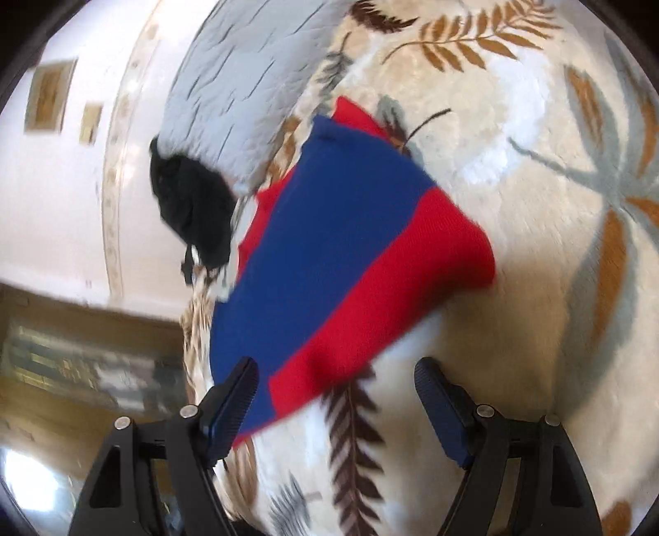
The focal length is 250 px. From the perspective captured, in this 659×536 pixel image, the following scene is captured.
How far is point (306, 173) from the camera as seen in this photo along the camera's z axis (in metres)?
0.225

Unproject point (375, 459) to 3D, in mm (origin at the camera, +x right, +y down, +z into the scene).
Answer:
(24, 98, 122)

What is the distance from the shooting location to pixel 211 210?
56.7 cm

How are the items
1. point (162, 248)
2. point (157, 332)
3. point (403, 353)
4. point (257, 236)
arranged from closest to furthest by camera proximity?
point (403, 353) → point (257, 236) → point (162, 248) → point (157, 332)

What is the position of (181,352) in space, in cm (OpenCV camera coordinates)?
(-88.5, 36.3, 124.9)

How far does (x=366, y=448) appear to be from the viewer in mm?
129

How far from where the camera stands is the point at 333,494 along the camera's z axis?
0.459 ft

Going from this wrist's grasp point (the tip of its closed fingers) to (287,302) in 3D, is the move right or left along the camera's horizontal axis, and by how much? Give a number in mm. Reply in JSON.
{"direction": "left", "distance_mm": 41}

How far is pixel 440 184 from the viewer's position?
4.92 inches

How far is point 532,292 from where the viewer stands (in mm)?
76

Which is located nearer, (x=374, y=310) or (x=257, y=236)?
(x=374, y=310)

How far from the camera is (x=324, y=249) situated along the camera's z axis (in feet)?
0.588

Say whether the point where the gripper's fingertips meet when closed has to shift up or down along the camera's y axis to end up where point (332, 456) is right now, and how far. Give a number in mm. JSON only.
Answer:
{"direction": "down", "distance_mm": 80}

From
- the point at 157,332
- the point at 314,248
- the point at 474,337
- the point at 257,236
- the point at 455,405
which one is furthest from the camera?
the point at 157,332

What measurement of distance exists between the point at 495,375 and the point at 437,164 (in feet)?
0.385

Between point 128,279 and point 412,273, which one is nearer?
point 412,273

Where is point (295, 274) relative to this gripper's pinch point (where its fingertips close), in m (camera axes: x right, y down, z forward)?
(-0.034, -0.049, 0.083)

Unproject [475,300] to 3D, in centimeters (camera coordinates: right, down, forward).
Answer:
(6.1, 0.5, 9.8)

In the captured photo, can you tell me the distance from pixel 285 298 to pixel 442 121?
186mm

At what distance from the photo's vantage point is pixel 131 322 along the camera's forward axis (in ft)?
3.646

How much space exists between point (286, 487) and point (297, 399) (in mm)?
111

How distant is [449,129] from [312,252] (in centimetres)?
13.3

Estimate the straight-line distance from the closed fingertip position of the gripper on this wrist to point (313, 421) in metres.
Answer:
0.083

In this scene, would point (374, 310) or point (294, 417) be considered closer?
point (374, 310)

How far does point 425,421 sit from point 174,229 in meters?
0.802

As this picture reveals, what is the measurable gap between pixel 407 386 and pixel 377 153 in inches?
5.31

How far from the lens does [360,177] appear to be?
152mm
